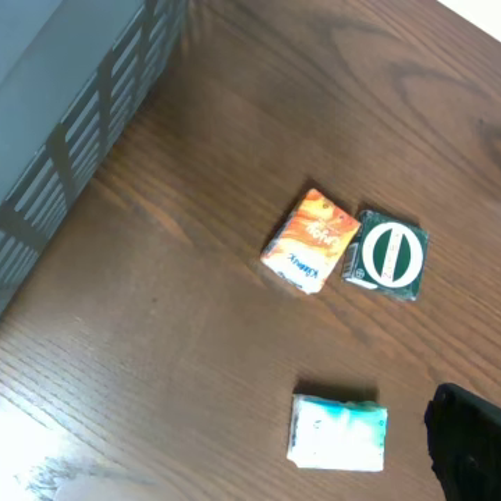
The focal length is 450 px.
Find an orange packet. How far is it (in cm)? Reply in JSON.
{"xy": [302, 255], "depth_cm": 36.9}
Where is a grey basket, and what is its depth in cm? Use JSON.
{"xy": [27, 148], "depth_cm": 17.5}
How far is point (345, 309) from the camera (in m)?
0.401
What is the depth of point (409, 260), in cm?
38.9
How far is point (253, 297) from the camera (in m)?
0.389
